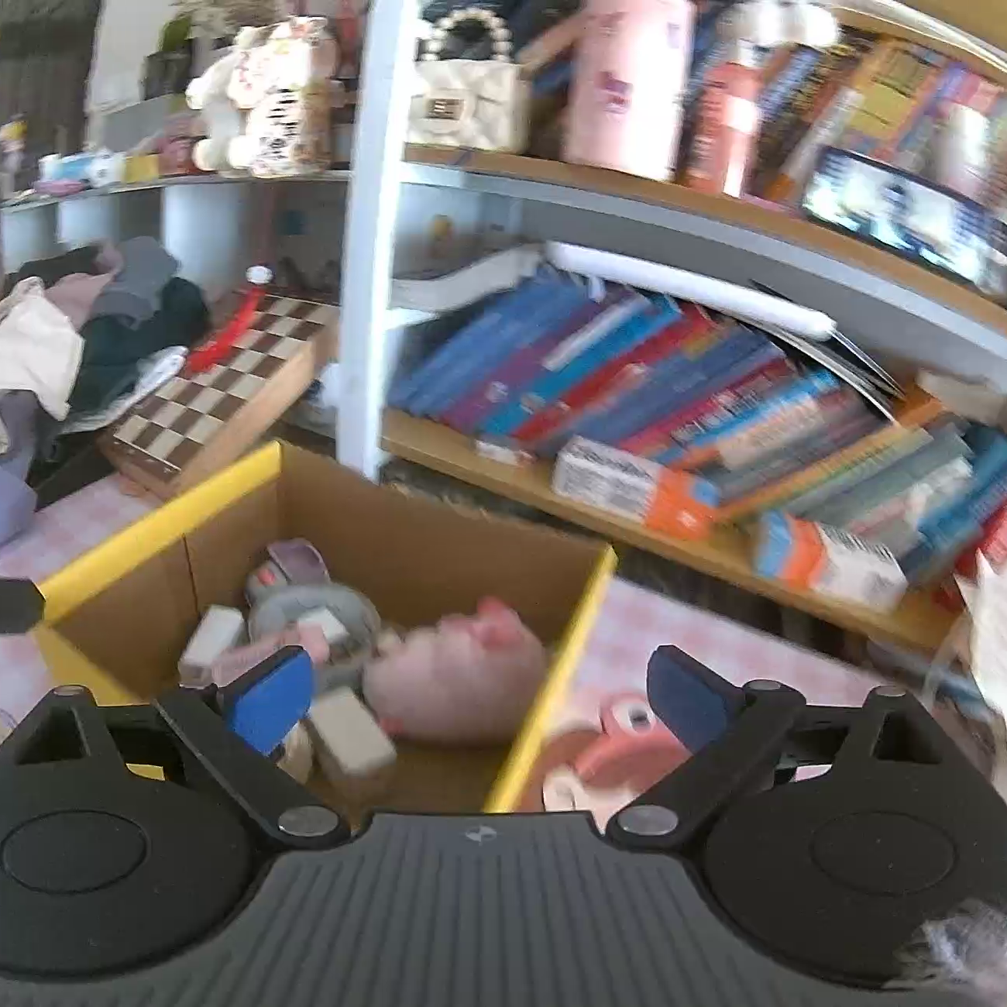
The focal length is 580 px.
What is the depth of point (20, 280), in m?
0.50
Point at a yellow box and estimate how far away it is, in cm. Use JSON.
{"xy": [124, 610], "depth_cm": 28.4}
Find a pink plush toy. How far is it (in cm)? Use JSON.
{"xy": [464, 679], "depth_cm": 29.8}
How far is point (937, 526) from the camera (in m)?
0.42
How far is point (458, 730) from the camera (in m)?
0.31
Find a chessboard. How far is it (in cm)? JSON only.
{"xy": [197, 424], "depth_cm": 50.2}
